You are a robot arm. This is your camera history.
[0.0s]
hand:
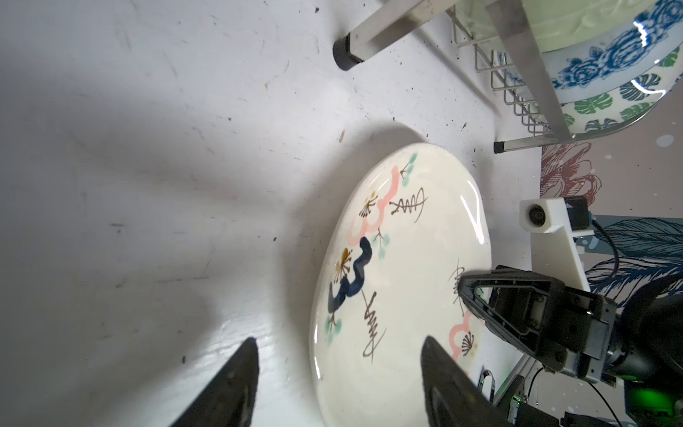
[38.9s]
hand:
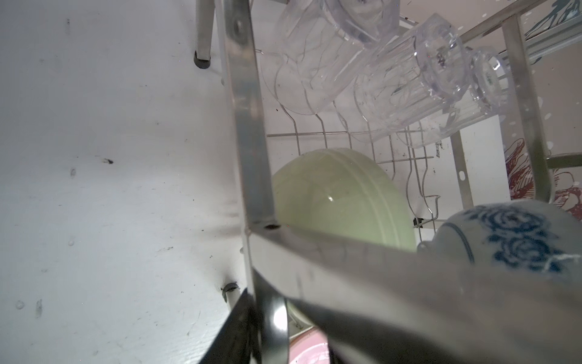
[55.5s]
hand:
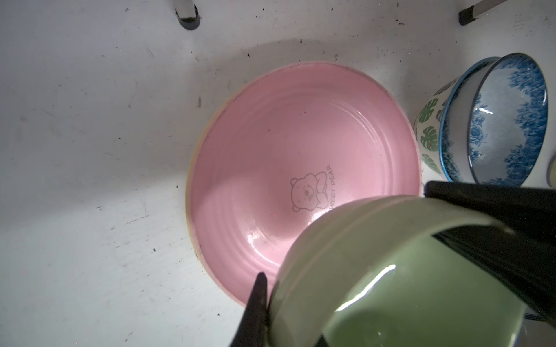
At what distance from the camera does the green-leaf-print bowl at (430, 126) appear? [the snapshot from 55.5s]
0.190 metres from the camera.
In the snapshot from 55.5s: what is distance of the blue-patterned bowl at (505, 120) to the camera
0.209 metres, roughly.
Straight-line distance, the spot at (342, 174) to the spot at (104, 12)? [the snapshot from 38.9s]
About 0.252 metres, straight-line.
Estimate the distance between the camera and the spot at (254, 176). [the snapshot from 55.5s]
Approximately 0.164 metres.
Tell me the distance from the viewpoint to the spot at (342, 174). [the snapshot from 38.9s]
About 0.111 metres from the camera.
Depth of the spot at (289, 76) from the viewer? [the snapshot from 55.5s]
I'd estimate 0.144 metres.
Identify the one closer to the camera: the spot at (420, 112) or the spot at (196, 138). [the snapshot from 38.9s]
The spot at (420, 112) is closer.
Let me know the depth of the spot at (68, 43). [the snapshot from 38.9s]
0.172 metres.
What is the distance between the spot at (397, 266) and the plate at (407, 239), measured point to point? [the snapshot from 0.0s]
Close to 0.020 metres.
